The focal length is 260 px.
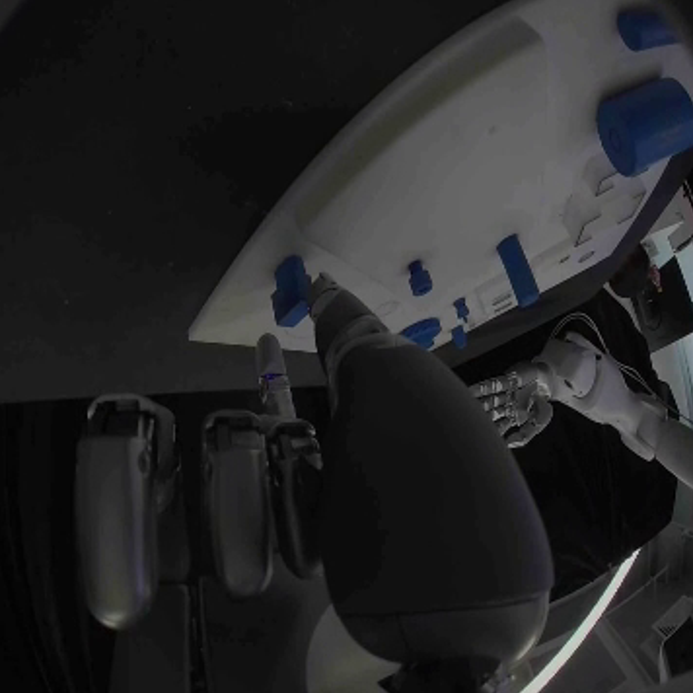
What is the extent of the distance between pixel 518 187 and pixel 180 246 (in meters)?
0.18

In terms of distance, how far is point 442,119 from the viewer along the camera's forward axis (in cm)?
7.7

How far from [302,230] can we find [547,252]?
0.850 ft

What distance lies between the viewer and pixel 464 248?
0.514 feet

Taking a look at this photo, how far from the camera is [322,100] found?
81mm

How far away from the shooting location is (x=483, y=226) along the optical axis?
0.462 feet

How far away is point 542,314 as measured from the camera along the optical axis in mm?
523

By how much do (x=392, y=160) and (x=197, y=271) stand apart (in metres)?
0.11

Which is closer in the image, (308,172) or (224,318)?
(308,172)

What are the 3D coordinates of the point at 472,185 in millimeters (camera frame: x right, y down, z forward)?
(59, -62, 109)

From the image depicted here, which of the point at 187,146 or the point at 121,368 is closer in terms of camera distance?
the point at 187,146

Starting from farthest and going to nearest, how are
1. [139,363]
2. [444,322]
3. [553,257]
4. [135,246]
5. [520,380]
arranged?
[520,380] > [444,322] > [553,257] > [139,363] > [135,246]

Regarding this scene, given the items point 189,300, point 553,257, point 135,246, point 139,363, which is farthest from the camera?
point 553,257

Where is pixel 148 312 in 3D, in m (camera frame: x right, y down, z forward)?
(-0.122, -0.021, 0.135)

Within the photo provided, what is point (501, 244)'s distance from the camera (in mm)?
160

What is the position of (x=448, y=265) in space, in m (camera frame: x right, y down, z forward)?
(0.069, -0.045, 0.170)

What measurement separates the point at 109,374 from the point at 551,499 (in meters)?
1.46

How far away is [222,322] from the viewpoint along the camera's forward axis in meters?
0.17

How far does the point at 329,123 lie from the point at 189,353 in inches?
7.07

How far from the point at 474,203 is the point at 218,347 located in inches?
7.93

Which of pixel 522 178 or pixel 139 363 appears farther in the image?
pixel 139 363

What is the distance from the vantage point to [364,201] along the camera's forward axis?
103 mm

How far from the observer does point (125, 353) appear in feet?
0.51
